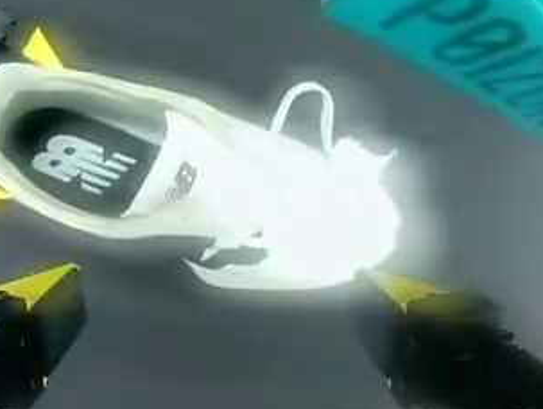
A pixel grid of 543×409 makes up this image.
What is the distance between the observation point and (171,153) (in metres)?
0.15

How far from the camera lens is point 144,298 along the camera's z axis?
25.4cm

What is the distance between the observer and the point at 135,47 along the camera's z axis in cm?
24.3

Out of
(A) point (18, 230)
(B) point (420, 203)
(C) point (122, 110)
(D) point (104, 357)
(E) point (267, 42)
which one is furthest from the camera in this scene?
(B) point (420, 203)

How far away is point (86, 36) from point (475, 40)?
0.32m

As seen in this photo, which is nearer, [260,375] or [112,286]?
[112,286]

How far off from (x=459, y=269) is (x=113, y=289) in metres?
0.35

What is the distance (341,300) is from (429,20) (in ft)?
0.81

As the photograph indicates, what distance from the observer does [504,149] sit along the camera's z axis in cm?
41.8

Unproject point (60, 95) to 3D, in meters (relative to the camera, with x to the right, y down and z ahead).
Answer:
(-0.108, -0.053, 0.166)

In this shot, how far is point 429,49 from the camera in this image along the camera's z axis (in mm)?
317

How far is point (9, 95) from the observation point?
0.438 ft

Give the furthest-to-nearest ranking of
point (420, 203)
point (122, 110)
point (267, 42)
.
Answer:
1. point (420, 203)
2. point (267, 42)
3. point (122, 110)

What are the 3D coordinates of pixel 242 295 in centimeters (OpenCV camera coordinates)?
(-2.0, 6.9, 28.3)

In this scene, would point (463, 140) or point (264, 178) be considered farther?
point (463, 140)

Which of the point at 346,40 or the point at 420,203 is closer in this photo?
the point at 346,40

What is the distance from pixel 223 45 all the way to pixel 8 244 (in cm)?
21.8

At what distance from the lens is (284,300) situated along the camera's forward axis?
11.69 inches

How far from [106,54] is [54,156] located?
0.09m

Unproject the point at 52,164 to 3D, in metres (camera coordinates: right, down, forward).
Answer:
(-0.124, -0.019, 0.190)

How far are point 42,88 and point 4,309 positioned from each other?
123 millimetres

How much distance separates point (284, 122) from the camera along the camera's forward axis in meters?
0.29

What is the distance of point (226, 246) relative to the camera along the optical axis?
20.7cm
